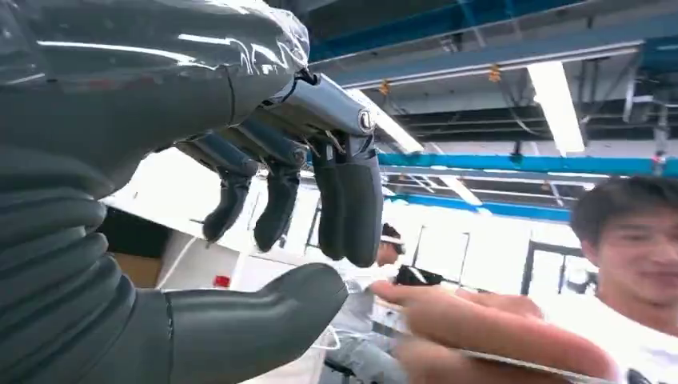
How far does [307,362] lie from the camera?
52.9cm
